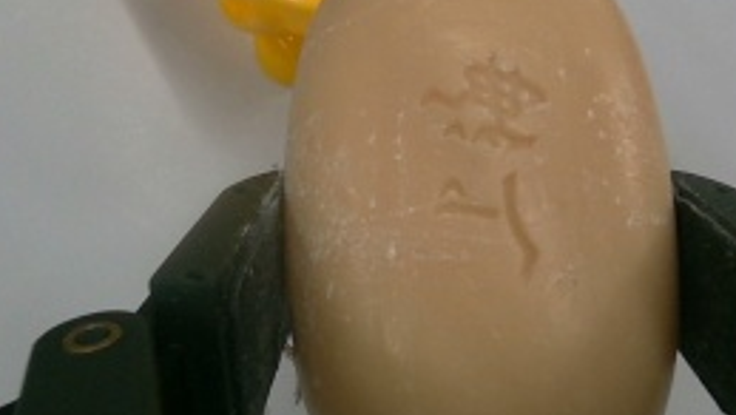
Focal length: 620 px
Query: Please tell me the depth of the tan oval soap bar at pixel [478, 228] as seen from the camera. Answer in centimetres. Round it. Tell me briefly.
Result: About 8 cm.
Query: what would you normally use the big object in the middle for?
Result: Probably washing hands or body
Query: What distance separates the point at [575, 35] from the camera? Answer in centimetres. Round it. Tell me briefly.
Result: Approximately 9 cm.
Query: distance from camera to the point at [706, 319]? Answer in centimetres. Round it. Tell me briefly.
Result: Close to 8 cm.
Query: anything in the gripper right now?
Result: Looks like a tan oval soap bar
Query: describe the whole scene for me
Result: A smooth tan oval object with engraved characters fills the middle of the view, with dark gripper parts on either side. A shiny yellow item peeks in at the top, partly hidden behind it. The background is a plain light grey surface.
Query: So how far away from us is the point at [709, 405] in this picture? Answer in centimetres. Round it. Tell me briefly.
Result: It's roughly 16 cm from the lens.
